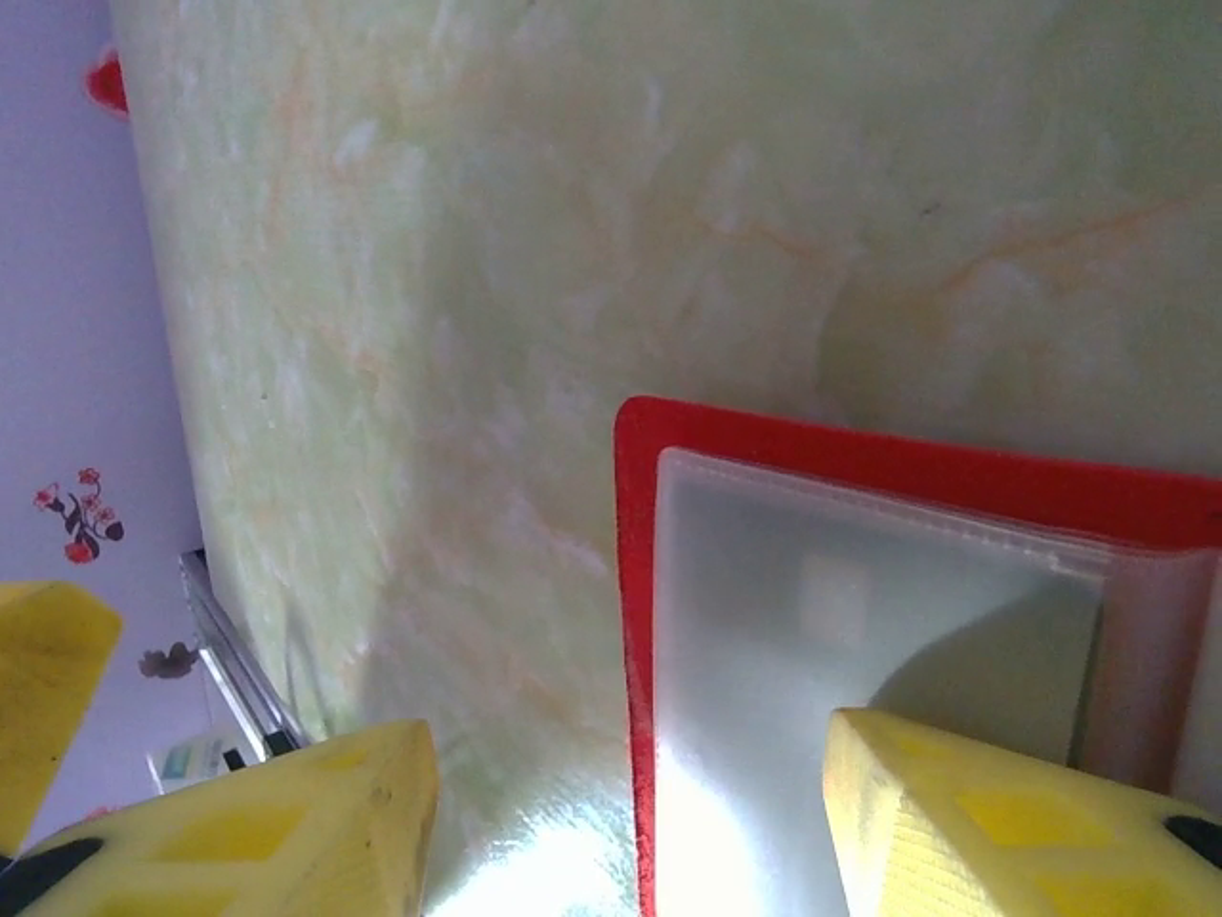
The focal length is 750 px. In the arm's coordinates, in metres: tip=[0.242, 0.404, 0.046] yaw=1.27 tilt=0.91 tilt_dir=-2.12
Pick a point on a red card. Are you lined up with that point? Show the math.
Red card: pixel (1165, 511)
Where the gripper would land, going straight down: (745, 690)
Error right in the picture: about 0.045 m
Error up in the picture: about 0.035 m
Picture right, in the arm's axes = (cos(yaw), sin(yaw)) = (cos(1.27), sin(1.27)) = (0.296, 0.955)
Picture up, in the arm's axes = (-sin(yaw), cos(yaw)) = (-0.955, 0.296)
Move = error right * picture right + error up * picture up = 0.045 * (0.296, 0.955) + 0.035 * (-0.955, 0.296) = (-0.020, 0.053) m
Target = tip + move = (0.242, 0.404) + (-0.020, 0.053) = (0.222, 0.457) m
Length of the move = sqrt((-0.020)^2 + 0.053^2) = 0.057 m
Lined up (within 0.02 m)? 0.057 >= 0.02, so no
